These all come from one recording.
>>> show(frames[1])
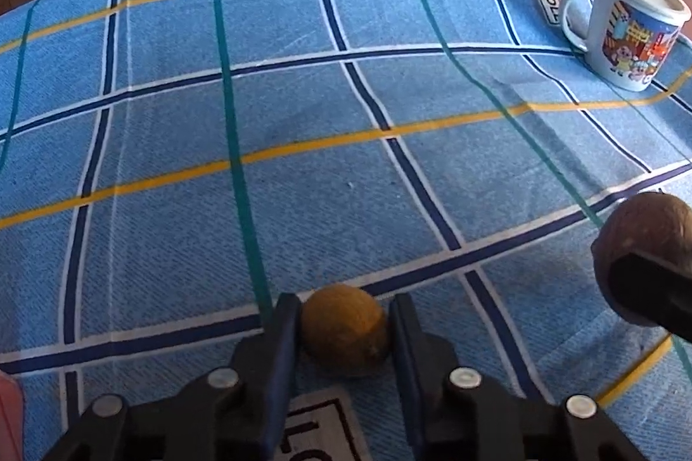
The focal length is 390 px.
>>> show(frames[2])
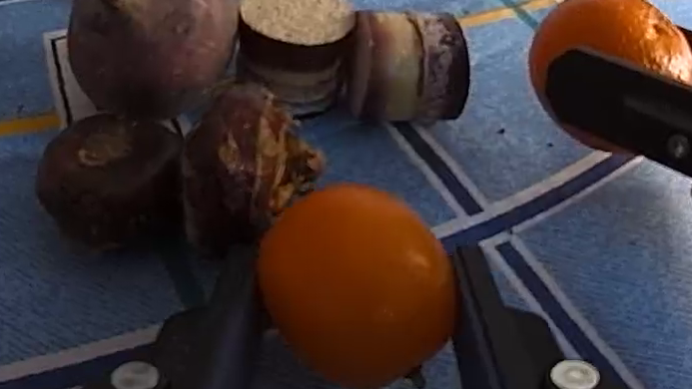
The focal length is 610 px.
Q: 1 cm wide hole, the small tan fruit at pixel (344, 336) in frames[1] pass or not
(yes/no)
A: no
